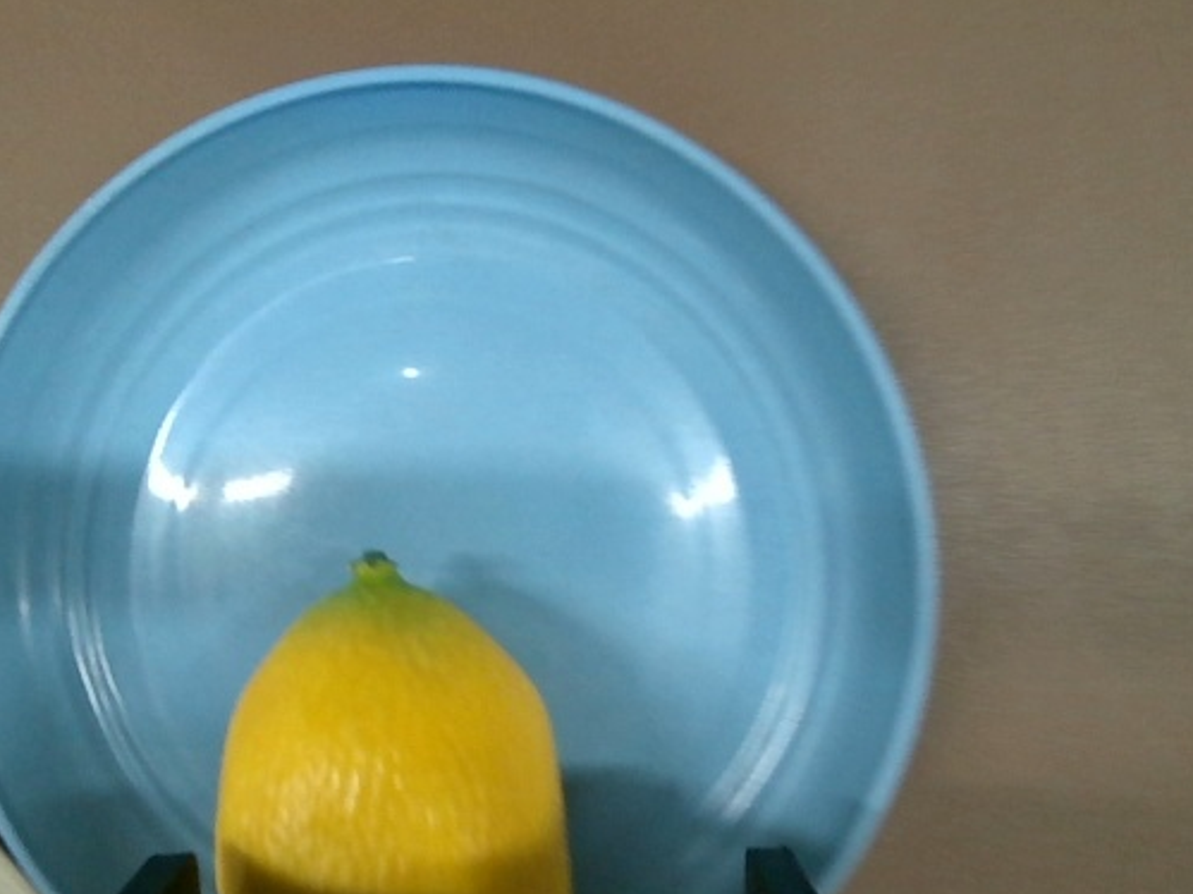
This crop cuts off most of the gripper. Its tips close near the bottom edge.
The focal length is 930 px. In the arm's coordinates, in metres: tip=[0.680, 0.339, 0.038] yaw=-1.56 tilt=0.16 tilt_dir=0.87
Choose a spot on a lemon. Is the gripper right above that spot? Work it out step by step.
Lemon: at (395, 880)
Where the gripper would land: (474, 861)
Offset right in the picture: about -0.009 m
Offset up in the picture: about 0.005 m (as if seen from straight overhead; perspective puts the point's pixel below the landing spot)
Picture right, in the arm's axes = (cos(yaw), sin(yaw)) = (cos(-1.56), sin(-1.56)) = (0.011, -1.000)
Picture up, in the arm's axes = (-sin(yaw), cos(yaw)) = (1.000, 0.011)
Move = offset right * picture right + offset up * picture up = -0.009 * (0.011, -1.000) + 0.005 * (1.000, 0.011) = (0.005, 0.009) m
New position = tip + move = (0.680, 0.339) + (0.005, 0.009) = (0.685, 0.348) m
Length of the move = sqrt(0.005^2 + 0.009^2) = 0.010 m
Lined up (within 0.02 m)? 0.010 < 0.02, so yes
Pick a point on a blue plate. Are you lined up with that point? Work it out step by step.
Blue plate: at (460, 319)
Where the gripper would land: (474, 861)
Offset right in the picture: about -0.009 m
Offset up in the picture: about 0.104 m
Picture right, in the arm's axes = (cos(yaw), sin(yaw)) = (cos(-1.56), sin(-1.56)) = (0.011, -1.000)
Picture up, in the arm's axes = (-sin(yaw), cos(yaw)) = (1.000, 0.011)
Move = offset right * picture right + offset up * picture up = -0.009 * (0.011, -1.000) + 0.104 * (1.000, 0.011) = (0.104, 0.010) m
New position = tip + move = (0.680, 0.339) + (0.104, 0.010) = (0.784, 0.349) m
Length of the move = sqrt(0.104^2 + 0.010^2) = 0.104 m
Lined up (within 0.02 m)? 0.104 >= 0.02, so no
